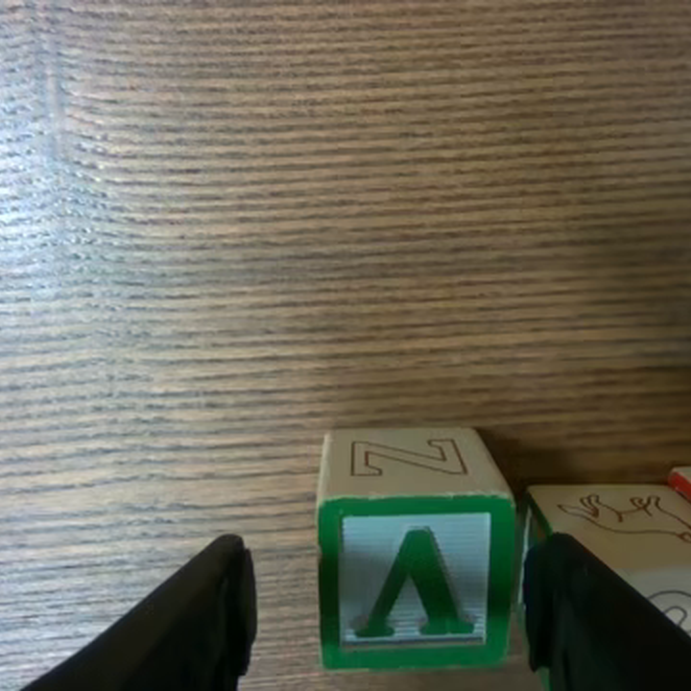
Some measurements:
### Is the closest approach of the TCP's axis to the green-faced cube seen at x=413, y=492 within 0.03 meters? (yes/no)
yes

